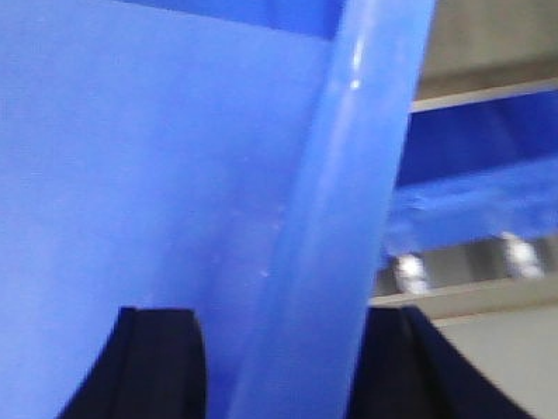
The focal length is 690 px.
[request] Depth estimate for the blue bin at pixel [30, 162], please.
(A) 45.8 centimeters
(B) 18.1 centimeters
(C) 28.8 centimeters
[reply] C
[request] Judging by depth only, is the spot at pixel [44, 363] nearer to the viewer than the spot at pixel [442, 56]?
(A) No
(B) Yes
[reply] B
[request] The spot at pixel [189, 387] vs the spot at pixel [274, 47], which is nearer the lens?
(A) the spot at pixel [274, 47]
(B) the spot at pixel [189, 387]
[reply] B
[request] What's the distance to the spot at pixel [345, 380] from the camera position?
(A) 5.2 centimeters
(B) 9.7 centimeters
[reply] B
[request] Would the spot at pixel [135, 210] be farther from the viewpoint than the spot at pixel [435, 101]?
(A) No
(B) Yes
[reply] A
